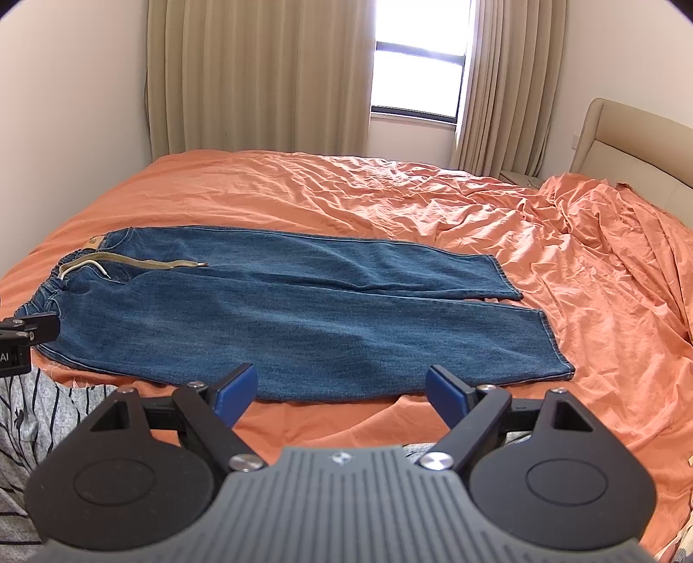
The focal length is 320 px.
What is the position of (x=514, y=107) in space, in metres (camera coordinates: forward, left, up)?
(1.493, -1.015, 1.098)

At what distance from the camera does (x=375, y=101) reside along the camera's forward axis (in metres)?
1.76

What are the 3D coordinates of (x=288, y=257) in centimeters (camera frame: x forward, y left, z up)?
(63.8, 10.8, 6.9)

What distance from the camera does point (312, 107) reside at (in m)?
1.64

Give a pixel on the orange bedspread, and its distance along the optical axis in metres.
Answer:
(433, 204), 0.903 metres

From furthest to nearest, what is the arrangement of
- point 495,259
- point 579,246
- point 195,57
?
point 195,57, point 579,246, point 495,259

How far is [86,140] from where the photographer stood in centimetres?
112.2

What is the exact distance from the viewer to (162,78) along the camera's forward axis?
1.49 meters

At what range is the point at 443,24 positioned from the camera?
4.645ft

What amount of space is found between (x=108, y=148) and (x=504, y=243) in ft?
6.35

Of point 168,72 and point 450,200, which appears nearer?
point 450,200

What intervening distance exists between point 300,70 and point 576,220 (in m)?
1.55

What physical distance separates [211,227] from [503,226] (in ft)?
2.59

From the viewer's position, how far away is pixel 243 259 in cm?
62.4

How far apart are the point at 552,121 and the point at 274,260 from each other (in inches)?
79.33

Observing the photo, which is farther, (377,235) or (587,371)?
(377,235)

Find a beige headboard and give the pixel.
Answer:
(628, 143)

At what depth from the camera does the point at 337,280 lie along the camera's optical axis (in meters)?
0.57

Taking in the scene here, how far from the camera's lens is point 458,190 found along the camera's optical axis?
3.497ft

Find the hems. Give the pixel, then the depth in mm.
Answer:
(550, 342), 488 mm
